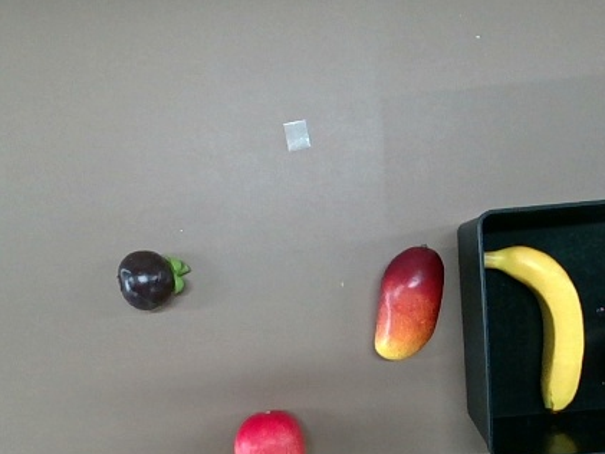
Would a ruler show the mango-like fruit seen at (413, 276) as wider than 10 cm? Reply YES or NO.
NO
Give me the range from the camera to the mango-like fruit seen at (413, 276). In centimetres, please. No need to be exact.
Roughly 56 cm.
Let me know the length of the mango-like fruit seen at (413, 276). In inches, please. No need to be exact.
Roughly 5 in.
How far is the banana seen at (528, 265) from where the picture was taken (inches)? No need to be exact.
I'd say 22 in.
